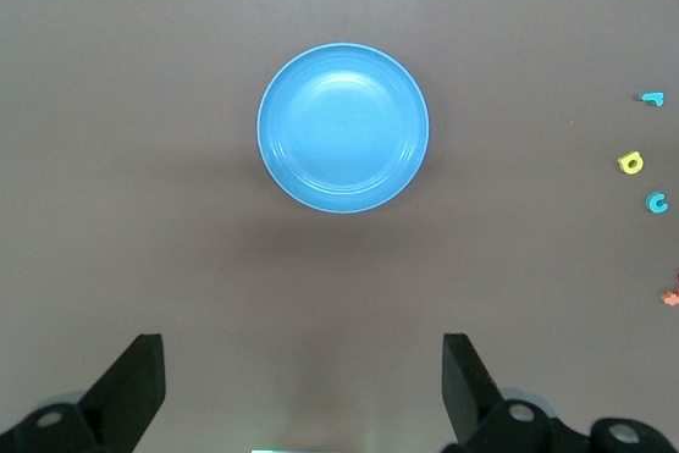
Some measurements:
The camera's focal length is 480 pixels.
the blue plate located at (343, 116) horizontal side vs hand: right
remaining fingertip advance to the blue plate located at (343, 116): 40cm
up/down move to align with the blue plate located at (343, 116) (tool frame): up: 8cm
